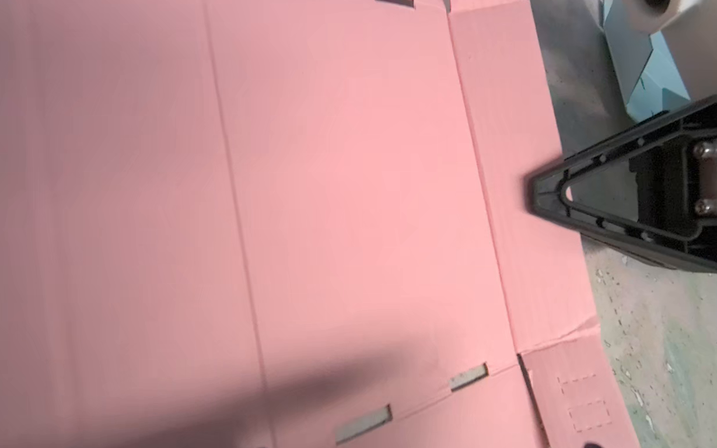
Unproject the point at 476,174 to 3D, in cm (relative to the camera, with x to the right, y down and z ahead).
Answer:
(5.2, -1.9, 16.4)

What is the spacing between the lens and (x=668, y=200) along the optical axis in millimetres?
144

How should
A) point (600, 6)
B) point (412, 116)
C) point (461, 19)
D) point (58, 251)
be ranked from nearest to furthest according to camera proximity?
point (58, 251)
point (412, 116)
point (461, 19)
point (600, 6)

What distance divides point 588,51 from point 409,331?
0.27m

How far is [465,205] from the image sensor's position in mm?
158

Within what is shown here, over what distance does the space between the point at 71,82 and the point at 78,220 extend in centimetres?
3.4

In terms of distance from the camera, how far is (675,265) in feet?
0.46

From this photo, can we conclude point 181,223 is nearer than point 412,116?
Yes

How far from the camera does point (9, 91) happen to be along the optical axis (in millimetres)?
110

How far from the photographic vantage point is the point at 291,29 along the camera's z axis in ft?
0.47

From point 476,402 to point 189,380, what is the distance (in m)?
0.09

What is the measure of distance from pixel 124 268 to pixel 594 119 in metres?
0.27

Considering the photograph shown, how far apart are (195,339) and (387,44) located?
0.12 m

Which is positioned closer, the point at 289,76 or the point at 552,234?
the point at 289,76

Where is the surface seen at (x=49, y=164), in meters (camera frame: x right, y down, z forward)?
(-0.072, -0.013, 0.109)

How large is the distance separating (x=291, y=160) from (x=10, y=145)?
64mm

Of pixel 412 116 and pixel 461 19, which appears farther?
pixel 461 19

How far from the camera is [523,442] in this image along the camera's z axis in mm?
141

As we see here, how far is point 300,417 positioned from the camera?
113mm

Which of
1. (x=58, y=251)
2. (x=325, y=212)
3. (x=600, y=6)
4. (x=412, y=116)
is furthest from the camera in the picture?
(x=600, y=6)

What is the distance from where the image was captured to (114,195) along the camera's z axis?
4.40 inches

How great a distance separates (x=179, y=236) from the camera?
0.377 ft

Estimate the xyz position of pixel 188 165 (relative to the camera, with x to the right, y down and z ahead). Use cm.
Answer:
(-4.6, -1.5, 12.0)
